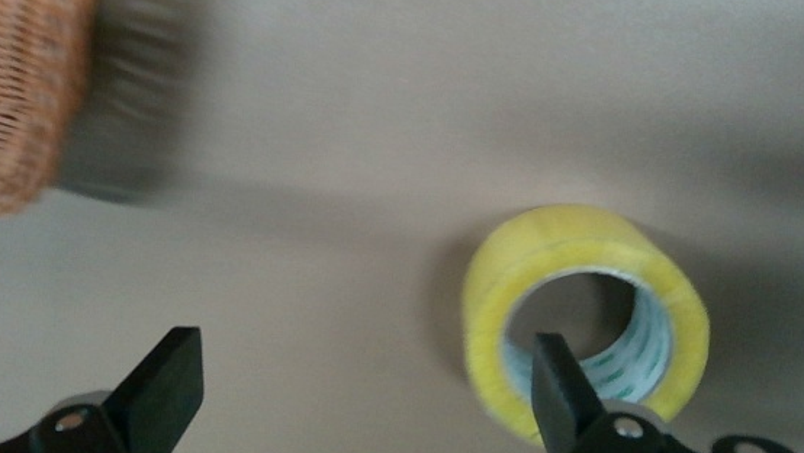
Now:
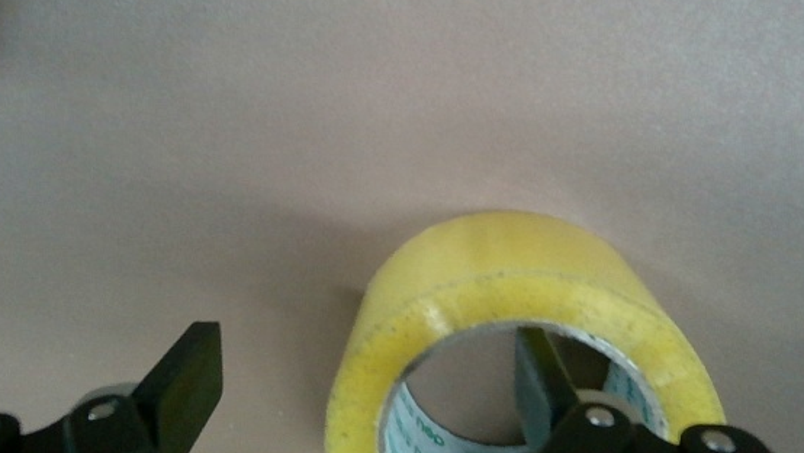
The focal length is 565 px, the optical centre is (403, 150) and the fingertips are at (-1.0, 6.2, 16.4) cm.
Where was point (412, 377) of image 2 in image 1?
[517, 310]
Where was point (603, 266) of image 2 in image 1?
[621, 230]
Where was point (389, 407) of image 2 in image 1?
[504, 331]
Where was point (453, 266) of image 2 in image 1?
[531, 241]
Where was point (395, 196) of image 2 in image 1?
[484, 201]
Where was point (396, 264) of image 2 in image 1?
[495, 243]
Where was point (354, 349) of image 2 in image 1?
[478, 298]
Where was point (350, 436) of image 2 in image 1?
[482, 353]
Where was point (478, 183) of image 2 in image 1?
[536, 187]
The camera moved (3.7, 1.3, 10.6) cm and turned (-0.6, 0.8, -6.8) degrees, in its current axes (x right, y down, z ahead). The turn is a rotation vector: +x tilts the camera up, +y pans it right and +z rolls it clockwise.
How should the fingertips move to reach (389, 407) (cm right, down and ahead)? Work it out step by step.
Same point in image 1: (504, 331)
Lens distortion: small
Without the rotation = (504, 331) rotated by (0.6, -0.8, 6.8) degrees = (474, 334)
Disparity in x = 474 - 389 = 85 px
Pixels from centre = 474 - 403 = 71 px
Depth = (focal length · move right - pixels from centre · move ahead) / disparity = (565 · 3.7 - 71 · 10.6) / 85 = (2090.5 - 752.6) / 85 = 1337.9 / 85 = 15.7 cm
Right of the camera = (x - centre x) · depth / focal length = (389 - 403) · 15.7 / 565 = -0.4 cm
Down from the camera = (y - centre y) · depth / focal length = (407 - 150) · 15.7 / 565 = 7.1 cm
From the fingertips = (right, down, depth) - fingertips = (-0.4, 7.1, 15.7) - (-1.0, 6.2, 16.4) = (0.6, 0.9, -0.7) cm
If I closed now, would that point be between the fingertips? yes
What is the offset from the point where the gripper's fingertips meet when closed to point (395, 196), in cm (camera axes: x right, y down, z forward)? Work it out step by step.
Same point in image 1: (484, 201)
Lens distortion: small
Without the rotation = (484, 201) rotated by (0.6, -0.8, 6.8) degrees = (470, 204)
Disparity in x = 470 - 395 = 75 px
Pixels from centre = 470 - 403 = 67 px
Depth = (focal length · move right - pixels from centre · move ahead) / disparity = (565 · 3.7 - 67 · 10.6) / 75 = (2090.5 - 710.2) / 75 = 1380.3 / 75 = 18.4 cm
Right of the camera = (x - centre x) · depth / focal length = (395 - 403) · 18.4 / 565 = -0.3 cm
Down from the camera = (y - centre y) · depth / focal length = (196 - 150) · 18.4 / 565 = 1.5 cm
From the fingertips = (right, down, depth) - fingertips = (-0.3, 1.5, 18.4) - (-1.0, 6.2, 16.4) = (0.7, -4.7, 2.0) cm
If I closed now, would that point be between the fingertips? no
